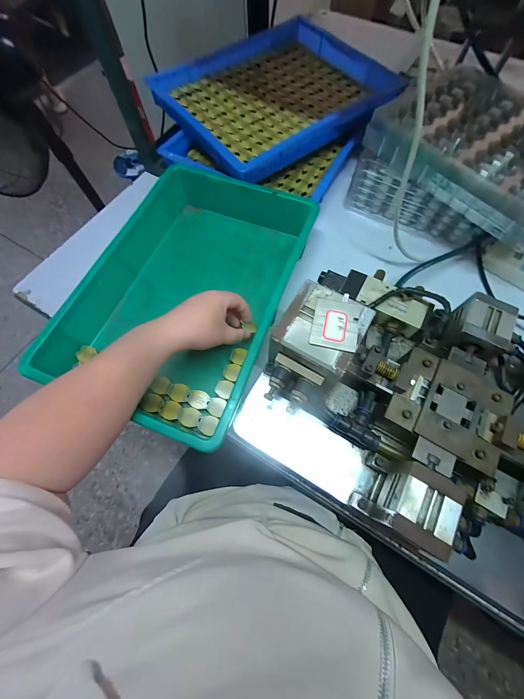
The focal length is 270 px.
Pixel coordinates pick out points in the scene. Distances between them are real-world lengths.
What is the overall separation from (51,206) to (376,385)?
1894 millimetres

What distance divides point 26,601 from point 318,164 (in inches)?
28.72

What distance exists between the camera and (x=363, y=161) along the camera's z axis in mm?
492

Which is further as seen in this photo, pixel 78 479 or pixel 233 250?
pixel 233 250

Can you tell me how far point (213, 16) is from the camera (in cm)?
59.4

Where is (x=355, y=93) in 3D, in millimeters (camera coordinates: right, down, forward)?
(204, -556, 585)

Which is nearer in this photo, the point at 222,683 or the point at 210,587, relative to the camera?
the point at 222,683

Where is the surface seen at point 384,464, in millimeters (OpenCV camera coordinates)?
(143, 134, 313)

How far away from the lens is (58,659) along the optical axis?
0.452 ft

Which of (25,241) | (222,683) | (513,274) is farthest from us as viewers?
(25,241)

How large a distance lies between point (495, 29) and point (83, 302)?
948 millimetres

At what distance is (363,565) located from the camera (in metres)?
0.258

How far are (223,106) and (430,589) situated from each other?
97.7 cm

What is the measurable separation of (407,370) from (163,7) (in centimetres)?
85.0

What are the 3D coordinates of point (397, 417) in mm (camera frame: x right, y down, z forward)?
(152, 76, 302)

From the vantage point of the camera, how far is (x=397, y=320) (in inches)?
14.72

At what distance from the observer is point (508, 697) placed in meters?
0.774

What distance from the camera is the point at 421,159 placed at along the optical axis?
445 mm

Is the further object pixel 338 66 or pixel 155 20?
pixel 338 66

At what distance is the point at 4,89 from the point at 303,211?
806 mm

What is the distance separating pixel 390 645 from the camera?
0.582 feet

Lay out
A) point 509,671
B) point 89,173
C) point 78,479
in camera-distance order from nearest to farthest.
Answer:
point 78,479 → point 509,671 → point 89,173

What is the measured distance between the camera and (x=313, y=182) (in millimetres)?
558
